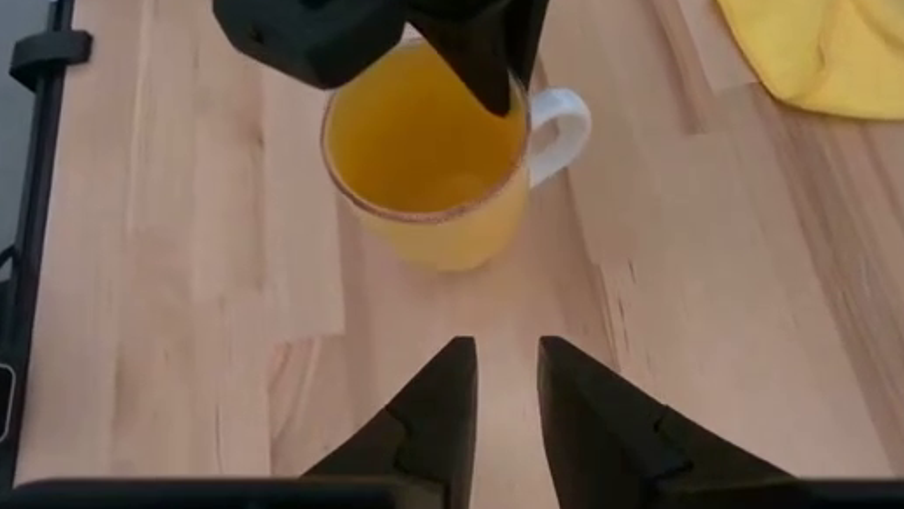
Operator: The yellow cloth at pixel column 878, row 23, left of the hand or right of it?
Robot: right
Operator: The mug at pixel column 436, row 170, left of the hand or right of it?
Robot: left
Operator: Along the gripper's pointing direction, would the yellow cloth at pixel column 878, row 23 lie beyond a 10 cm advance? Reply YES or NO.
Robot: YES
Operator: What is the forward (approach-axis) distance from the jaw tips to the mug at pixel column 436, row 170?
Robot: 19.3 cm
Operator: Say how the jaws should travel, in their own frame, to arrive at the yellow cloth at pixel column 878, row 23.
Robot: 22.8 cm to the right, 6.9 cm up, 25.4 cm forward
